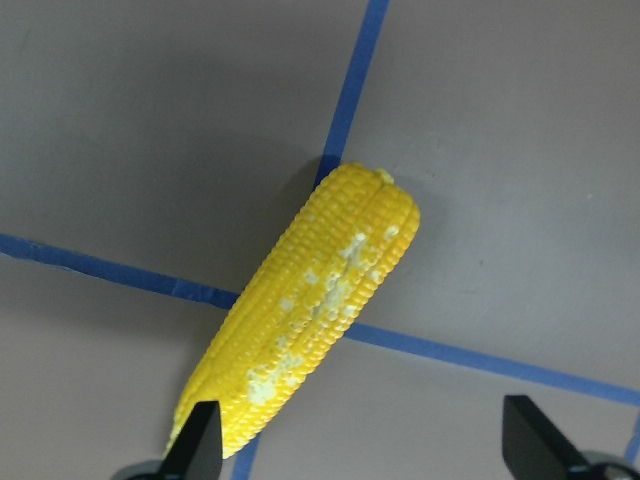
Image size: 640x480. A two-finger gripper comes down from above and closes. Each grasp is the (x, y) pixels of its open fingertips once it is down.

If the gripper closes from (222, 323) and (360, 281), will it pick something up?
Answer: No

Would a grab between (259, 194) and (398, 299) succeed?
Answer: Yes

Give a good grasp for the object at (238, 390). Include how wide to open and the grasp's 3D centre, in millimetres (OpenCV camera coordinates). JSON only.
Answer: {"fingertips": [[232, 261], [348, 340]], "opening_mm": 71, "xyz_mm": [-15, 30, 231]}

